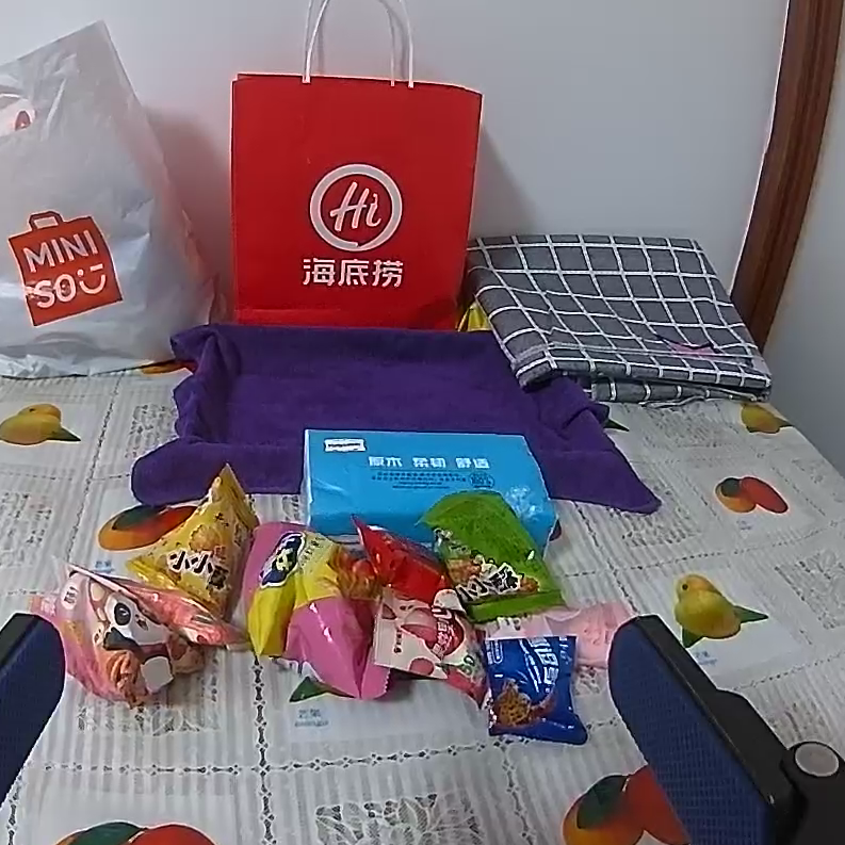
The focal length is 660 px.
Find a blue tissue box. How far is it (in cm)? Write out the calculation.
Position in the image: (382, 480)
Opposite edges: (303, 482), (546, 494)
Span in the image = √((546 - 303)² + (494 - 482)²) = 243 px
Actual span ≈ 15.2 cm
Depth = focal length · actual span / span in the image = 660 · 15.2 / 243 = 41.3 cm
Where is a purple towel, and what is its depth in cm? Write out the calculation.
Position in the image: (257, 388)
Opposite edges: (178, 414), (601, 420)
Span in the image = √((601 - 178)² + (420 - 414)²) = 423 px
Actual span ≈ 34.4 cm
Depth = focal length · actual span / span in the image = 660 · 34.4 / 423 = 53.7 cm
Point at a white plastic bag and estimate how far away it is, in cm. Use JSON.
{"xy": [57, 229], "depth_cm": 51.0}
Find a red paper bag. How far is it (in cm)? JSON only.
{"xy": [352, 176], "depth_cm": 55.7}
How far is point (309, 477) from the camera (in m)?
0.402
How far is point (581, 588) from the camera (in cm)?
40.7
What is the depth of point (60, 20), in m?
0.519
